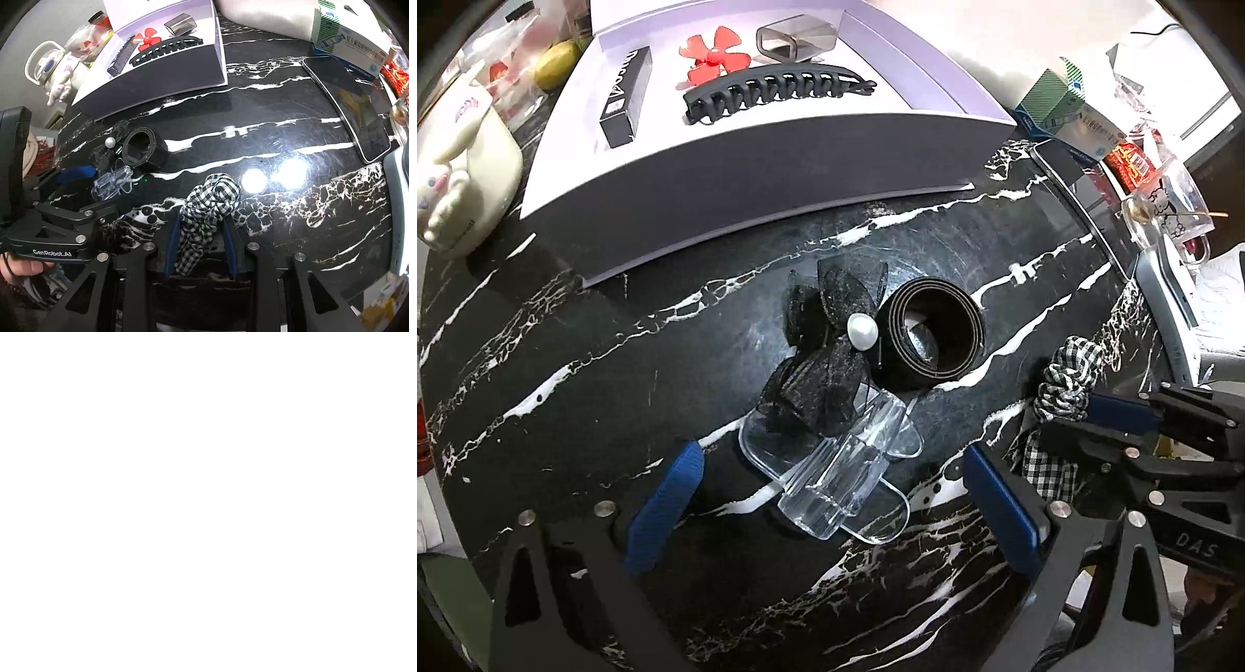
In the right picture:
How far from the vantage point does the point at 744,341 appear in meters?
0.126

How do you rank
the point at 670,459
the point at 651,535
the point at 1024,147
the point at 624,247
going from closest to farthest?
the point at 651,535, the point at 670,459, the point at 624,247, the point at 1024,147

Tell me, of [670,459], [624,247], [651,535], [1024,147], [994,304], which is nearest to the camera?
[651,535]

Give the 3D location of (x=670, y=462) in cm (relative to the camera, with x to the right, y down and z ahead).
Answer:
(-5.1, 3.6, 8.8)

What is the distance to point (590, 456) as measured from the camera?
10.4cm

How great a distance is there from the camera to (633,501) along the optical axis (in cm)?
6.8

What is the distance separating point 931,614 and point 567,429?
0.193 m

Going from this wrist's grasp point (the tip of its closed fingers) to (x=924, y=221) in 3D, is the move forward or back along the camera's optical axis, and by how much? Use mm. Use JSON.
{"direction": "forward", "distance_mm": 23}

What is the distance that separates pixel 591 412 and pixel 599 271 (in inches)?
2.51

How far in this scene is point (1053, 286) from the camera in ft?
0.530

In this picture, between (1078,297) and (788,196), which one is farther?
(1078,297)

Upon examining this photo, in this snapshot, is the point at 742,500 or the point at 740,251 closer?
the point at 742,500

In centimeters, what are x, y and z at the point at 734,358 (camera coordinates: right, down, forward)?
(-3.8, 0.4, 12.4)

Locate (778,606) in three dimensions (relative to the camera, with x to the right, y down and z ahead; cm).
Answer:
(-2.2, 11.1, 10.3)

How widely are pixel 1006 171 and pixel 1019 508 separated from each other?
22.0 centimetres

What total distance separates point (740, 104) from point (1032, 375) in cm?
22.9

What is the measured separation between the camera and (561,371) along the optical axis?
0.356ft

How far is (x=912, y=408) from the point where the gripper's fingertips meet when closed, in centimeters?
3.7

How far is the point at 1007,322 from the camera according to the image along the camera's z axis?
0.149m

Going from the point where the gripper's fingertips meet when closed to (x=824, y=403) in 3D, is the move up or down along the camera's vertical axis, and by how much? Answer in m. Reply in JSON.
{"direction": "up", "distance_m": 0.020}

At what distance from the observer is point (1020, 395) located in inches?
5.55

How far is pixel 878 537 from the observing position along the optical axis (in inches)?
4.58

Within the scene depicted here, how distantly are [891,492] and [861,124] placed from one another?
0.147m

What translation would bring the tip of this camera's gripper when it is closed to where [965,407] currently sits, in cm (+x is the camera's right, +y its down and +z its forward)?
(6.3, -0.8, 0.4)

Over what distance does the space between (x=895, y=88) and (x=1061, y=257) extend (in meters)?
0.171

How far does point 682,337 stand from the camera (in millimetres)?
122

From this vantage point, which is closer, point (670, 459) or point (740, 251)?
point (670, 459)
